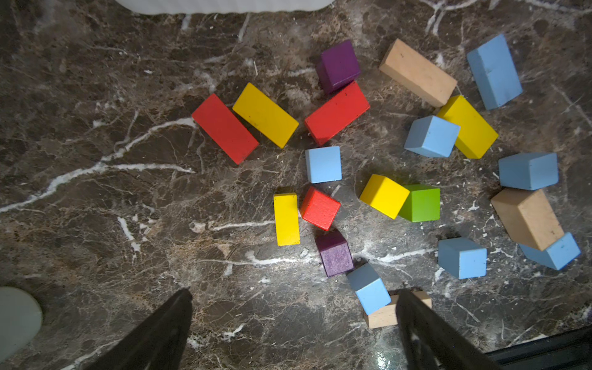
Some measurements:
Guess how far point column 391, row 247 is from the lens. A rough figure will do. about 24 centimetres
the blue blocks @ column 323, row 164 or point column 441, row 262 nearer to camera the blue blocks @ column 323, row 164
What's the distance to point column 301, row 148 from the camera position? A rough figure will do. about 22 centimetres
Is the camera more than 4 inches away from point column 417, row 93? yes
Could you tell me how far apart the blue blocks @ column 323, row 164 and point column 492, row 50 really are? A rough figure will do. about 20 centimetres
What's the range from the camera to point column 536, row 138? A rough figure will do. about 23 centimetres
